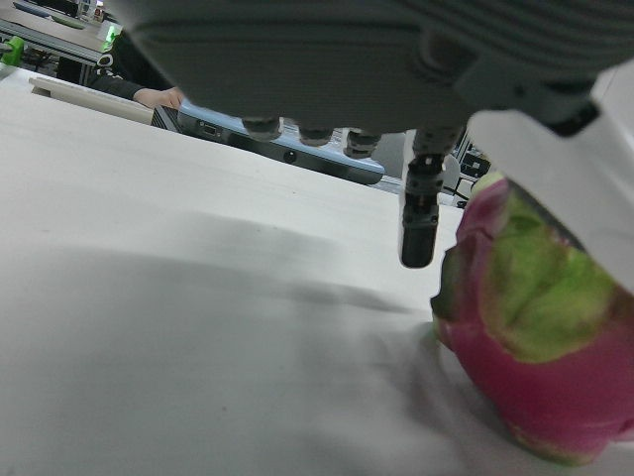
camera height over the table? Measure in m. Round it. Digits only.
0.10
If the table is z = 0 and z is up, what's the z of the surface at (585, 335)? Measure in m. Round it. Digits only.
0.06
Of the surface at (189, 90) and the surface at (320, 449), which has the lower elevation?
surface at (320, 449)
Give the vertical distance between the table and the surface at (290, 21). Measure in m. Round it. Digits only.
0.10
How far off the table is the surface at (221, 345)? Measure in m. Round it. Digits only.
0.00
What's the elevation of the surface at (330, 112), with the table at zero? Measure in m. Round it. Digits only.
0.09
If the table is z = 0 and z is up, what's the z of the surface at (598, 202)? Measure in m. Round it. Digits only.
0.09
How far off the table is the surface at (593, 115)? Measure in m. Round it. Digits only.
0.11
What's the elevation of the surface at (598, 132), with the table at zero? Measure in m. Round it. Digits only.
0.11
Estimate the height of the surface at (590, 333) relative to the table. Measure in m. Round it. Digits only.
0.06
